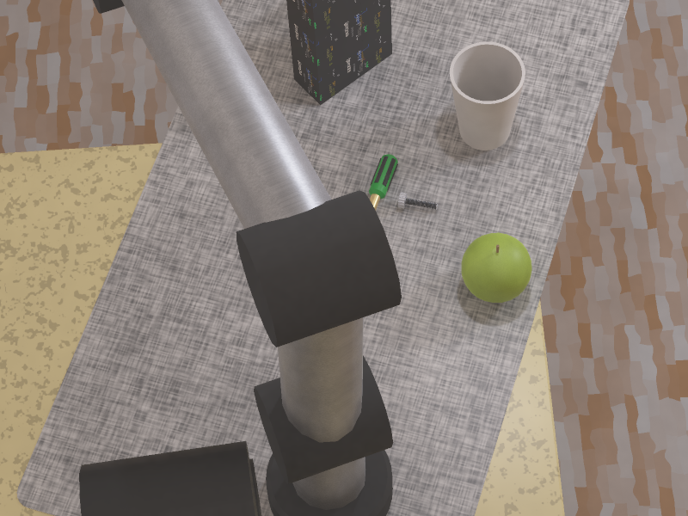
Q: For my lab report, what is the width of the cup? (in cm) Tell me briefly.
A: Probably around 6 cm.
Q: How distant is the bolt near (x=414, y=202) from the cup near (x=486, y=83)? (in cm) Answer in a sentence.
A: My estimate is 13 cm.
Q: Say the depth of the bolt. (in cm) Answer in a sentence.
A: I'd estimate 188 cm.
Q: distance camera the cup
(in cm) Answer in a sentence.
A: The depth is 191 cm.
